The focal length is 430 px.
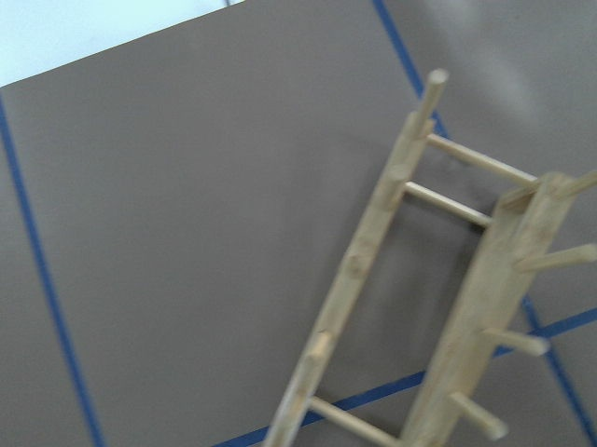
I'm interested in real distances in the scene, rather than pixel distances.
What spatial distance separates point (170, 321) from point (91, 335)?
77 millimetres

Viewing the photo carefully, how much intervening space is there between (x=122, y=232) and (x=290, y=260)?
0.167 metres

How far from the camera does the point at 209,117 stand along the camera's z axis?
1.414 feet

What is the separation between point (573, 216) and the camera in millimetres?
385

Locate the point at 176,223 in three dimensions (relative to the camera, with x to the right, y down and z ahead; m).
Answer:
(-0.118, -0.001, 0.418)

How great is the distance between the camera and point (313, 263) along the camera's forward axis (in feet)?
1.312

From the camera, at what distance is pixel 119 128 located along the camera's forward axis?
43.8cm

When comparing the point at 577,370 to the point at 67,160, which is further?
the point at 67,160

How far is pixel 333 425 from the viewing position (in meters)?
0.378

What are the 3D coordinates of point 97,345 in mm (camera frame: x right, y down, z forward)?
(-190, 113, 408)

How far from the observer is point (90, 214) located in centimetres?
42.7

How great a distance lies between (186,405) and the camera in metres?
0.393

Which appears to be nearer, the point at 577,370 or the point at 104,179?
the point at 577,370

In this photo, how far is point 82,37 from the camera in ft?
1.522

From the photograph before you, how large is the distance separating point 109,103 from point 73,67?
61 millimetres

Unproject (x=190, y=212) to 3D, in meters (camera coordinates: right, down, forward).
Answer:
(-0.104, -0.012, 0.419)

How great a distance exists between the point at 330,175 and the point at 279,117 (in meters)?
0.078

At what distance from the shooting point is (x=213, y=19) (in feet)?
1.460

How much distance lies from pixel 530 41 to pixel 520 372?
0.305 meters

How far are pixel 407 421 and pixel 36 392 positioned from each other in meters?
0.342
